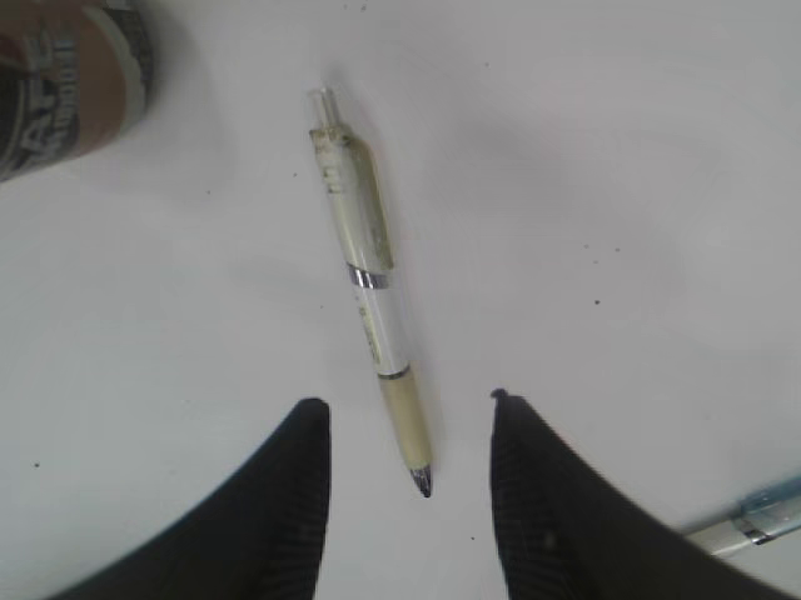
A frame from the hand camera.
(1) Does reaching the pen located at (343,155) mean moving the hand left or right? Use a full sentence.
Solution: Aligning the TCP with the pen located at (343,155) requires a shift to the left.
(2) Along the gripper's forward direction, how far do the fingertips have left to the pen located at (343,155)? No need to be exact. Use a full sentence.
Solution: Looking down the gripper's axis, the fingertips are behind the pen located at (343,155) by 9 cm.
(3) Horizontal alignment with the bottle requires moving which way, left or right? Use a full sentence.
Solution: Aligning the TCP with the bottle requires a shift to the left.
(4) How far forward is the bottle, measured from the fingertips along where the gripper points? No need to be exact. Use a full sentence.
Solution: The axial distance from the jaws to the bottle is 5 cm.
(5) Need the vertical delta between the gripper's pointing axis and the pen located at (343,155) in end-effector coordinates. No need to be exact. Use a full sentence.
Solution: On the wrist cam picture, the pen located at (343,155) is away from where the fingers aim, vertically, by 4 cm up.
